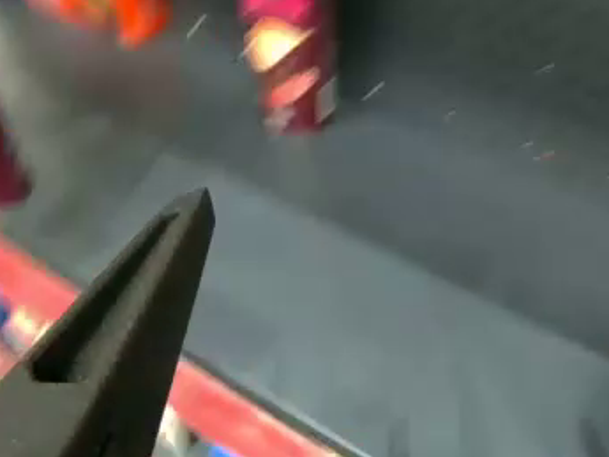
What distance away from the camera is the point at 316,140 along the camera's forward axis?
0.509m

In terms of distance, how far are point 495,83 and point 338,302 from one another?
0.231m

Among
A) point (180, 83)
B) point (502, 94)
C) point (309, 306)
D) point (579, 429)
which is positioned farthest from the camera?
point (180, 83)

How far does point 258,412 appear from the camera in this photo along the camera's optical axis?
1.151ft

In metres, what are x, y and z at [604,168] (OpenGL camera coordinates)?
(0.244, 0.049, -0.441)

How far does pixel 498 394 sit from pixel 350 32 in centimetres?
34.7

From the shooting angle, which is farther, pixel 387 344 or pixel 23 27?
pixel 23 27

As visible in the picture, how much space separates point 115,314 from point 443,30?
43.9 cm

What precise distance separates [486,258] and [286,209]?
6.17 inches

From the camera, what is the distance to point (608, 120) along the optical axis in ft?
1.396

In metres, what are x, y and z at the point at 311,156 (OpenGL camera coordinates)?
(0.007, 0.061, -0.495)

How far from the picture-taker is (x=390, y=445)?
32.7cm

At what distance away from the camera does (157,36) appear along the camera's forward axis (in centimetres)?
64.3

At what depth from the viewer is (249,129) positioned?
530 mm

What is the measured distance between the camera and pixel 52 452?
72 mm

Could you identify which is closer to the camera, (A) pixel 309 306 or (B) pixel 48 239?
(A) pixel 309 306

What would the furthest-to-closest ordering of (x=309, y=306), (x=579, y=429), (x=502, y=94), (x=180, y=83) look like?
(x=180, y=83)
(x=502, y=94)
(x=309, y=306)
(x=579, y=429)

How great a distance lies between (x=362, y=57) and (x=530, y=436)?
0.363m

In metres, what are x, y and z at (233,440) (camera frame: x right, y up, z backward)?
(-0.041, -0.129, -0.363)

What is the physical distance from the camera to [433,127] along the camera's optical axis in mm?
505

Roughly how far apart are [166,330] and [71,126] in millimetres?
505

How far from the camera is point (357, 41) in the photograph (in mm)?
530
